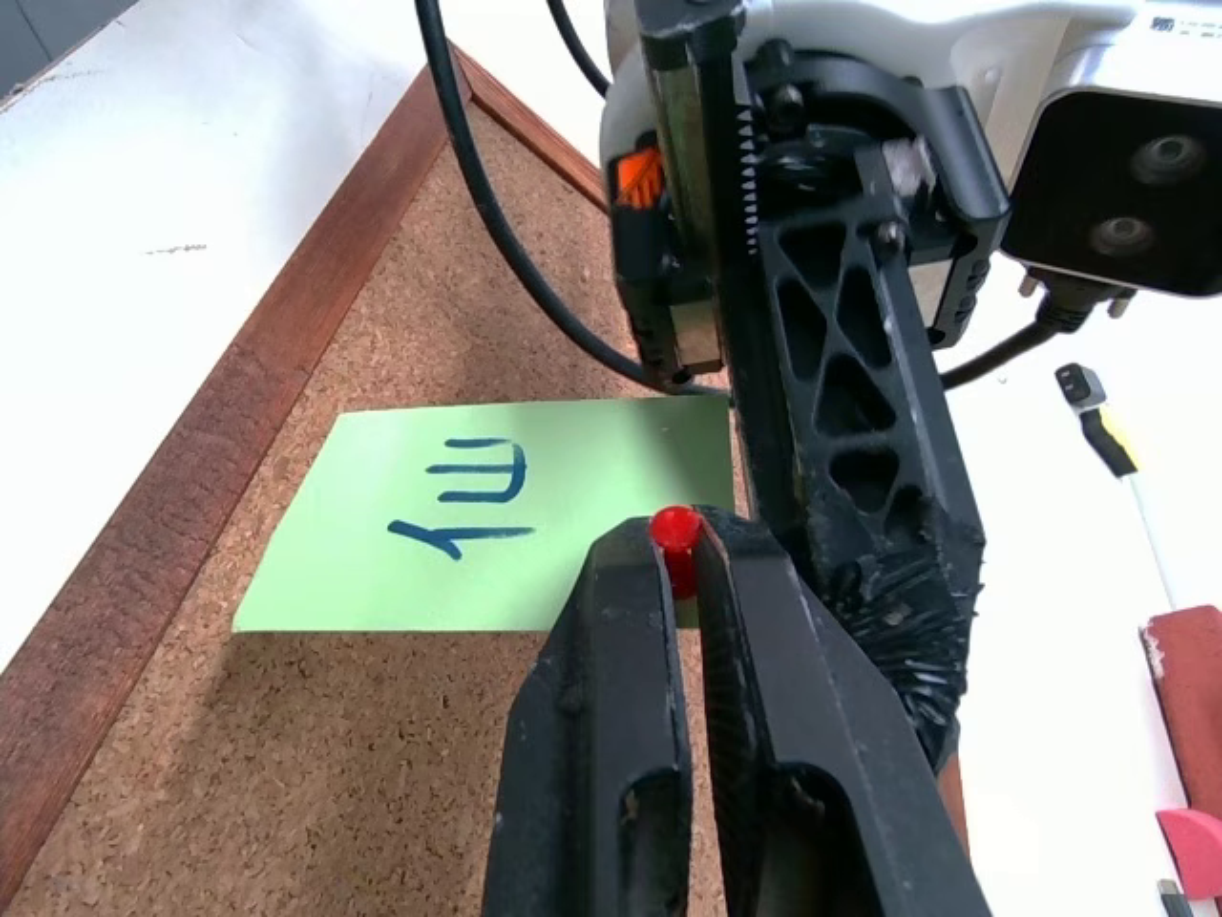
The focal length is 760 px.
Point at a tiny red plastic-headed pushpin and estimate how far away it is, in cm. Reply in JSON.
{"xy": [673, 530], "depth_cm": 9.2}
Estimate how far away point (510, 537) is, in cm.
12.6
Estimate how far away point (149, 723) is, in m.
0.124
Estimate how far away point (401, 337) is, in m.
0.192
